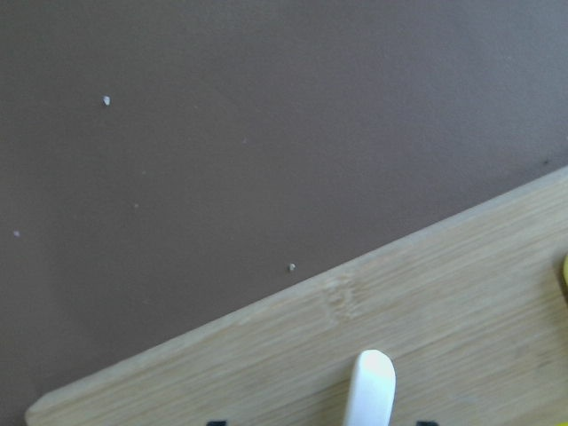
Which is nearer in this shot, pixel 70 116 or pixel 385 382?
pixel 385 382

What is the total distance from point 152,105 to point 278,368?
126 mm

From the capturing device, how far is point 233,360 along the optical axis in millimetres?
169

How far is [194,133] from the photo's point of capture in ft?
0.60

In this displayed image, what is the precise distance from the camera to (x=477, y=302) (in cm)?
16.7

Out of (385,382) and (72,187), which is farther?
(72,187)

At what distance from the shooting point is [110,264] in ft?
0.61

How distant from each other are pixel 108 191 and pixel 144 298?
5.1cm

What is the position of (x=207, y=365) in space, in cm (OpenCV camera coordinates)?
(-3.2, 6.3, 16.9)

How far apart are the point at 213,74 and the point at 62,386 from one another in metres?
0.16

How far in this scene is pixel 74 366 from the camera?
0.616 ft

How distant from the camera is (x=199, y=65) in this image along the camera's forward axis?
0.18 m

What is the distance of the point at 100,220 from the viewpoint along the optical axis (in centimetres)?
18.5

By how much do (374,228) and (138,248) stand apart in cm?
10.6

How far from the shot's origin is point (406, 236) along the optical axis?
17.7cm

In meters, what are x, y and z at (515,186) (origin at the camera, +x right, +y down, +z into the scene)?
(0.102, -0.011, 0.182)

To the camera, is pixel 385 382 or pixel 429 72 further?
pixel 429 72

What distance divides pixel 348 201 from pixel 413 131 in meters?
0.04

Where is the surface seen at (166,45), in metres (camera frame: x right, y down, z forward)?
(-0.052, -0.073, 0.180)

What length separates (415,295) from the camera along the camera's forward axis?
167 millimetres

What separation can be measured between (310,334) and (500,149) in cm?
11.6
